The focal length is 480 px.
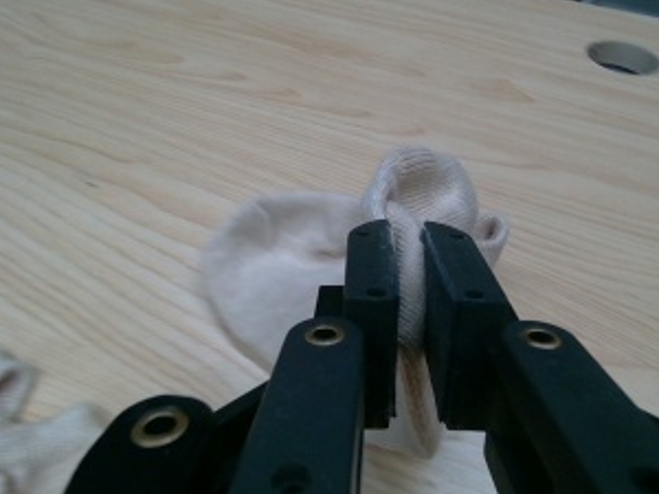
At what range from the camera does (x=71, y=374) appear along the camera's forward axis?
0.167 metres

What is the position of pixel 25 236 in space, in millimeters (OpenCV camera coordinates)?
(-128, -5, 210)

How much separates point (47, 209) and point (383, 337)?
0.655ft

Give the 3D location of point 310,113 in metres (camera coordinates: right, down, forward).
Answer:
(-0.010, -0.075, 0.269)

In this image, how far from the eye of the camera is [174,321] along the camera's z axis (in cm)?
17.9

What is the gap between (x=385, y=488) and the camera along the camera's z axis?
5.35 inches

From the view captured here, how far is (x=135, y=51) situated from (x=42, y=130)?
3.58 inches

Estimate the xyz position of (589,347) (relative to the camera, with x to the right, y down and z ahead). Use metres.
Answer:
(0.094, 0.037, 0.165)

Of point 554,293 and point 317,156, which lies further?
point 317,156

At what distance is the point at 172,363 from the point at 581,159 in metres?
0.214

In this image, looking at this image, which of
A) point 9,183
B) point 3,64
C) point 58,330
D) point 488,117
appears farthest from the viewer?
point 3,64

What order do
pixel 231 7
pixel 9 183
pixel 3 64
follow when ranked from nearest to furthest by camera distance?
1. pixel 9 183
2. pixel 3 64
3. pixel 231 7

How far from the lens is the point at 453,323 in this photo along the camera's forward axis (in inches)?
2.87

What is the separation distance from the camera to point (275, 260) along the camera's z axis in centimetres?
18.8

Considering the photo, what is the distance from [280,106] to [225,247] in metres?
0.117

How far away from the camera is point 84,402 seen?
15.9cm

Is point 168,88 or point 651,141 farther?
point 168,88

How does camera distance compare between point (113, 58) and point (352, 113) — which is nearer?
point (352, 113)

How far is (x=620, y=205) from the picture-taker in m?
0.214

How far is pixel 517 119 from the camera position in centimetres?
26.2

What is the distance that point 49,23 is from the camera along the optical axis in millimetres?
350

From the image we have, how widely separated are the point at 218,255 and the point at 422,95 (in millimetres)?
163

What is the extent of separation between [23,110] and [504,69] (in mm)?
285
